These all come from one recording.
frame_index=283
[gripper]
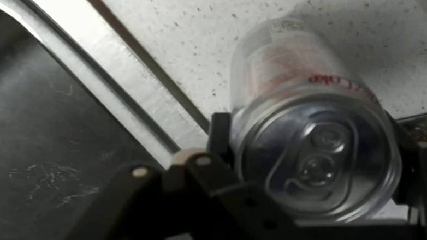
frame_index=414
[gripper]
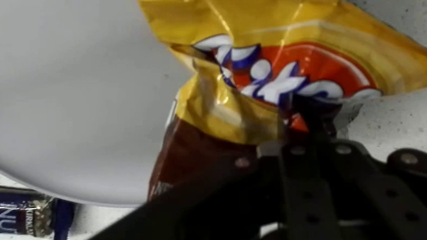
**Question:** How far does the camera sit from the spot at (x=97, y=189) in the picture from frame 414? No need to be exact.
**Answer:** ~12 inches

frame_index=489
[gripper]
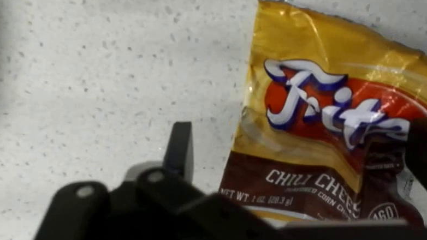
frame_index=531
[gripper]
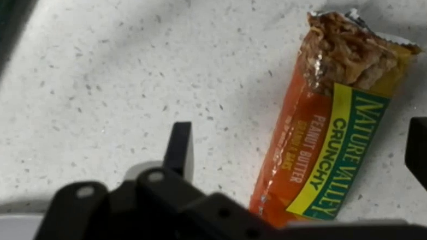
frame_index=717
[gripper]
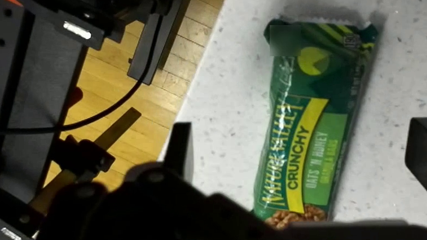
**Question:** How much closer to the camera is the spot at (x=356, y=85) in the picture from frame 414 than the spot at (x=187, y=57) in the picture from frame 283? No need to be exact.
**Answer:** 5 inches

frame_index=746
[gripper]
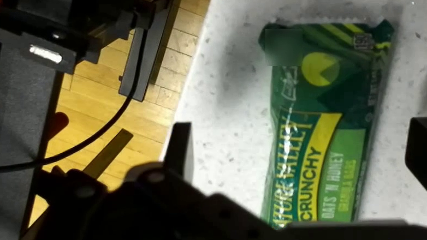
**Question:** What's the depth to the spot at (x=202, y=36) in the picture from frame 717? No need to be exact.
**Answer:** ~44 inches

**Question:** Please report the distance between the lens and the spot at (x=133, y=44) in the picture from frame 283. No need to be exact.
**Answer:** ~10 inches

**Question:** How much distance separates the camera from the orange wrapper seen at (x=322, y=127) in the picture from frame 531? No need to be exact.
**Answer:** ~7 inches

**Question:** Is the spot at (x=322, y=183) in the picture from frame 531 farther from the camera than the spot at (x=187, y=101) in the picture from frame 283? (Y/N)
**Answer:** N

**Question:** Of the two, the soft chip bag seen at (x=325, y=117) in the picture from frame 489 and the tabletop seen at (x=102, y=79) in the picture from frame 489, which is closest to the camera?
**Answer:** The soft chip bag

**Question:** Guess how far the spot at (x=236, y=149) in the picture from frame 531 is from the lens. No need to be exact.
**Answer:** ~8 inches

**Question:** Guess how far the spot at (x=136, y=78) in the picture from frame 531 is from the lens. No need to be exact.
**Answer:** ~8 inches

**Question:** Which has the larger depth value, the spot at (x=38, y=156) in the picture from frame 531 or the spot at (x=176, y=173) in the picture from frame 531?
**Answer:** The spot at (x=38, y=156) in the picture from frame 531

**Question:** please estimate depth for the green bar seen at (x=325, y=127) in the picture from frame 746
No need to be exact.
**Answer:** ~6 inches

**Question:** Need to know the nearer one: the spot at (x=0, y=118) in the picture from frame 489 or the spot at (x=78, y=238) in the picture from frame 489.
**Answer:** The spot at (x=78, y=238) in the picture from frame 489

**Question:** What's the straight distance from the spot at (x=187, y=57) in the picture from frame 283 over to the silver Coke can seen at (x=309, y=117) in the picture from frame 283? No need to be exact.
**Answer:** ~5 inches

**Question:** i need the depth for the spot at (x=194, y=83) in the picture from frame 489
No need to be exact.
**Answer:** ~8 inches

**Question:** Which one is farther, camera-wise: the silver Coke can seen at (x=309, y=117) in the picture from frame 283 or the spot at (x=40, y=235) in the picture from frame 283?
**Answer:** The spot at (x=40, y=235) in the picture from frame 283

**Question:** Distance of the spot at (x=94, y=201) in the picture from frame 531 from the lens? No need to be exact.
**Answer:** ~4 inches

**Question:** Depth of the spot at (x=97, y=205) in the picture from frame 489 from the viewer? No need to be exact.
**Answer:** ~4 inches

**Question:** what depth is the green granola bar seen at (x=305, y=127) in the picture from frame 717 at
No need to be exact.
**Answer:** ~7 inches

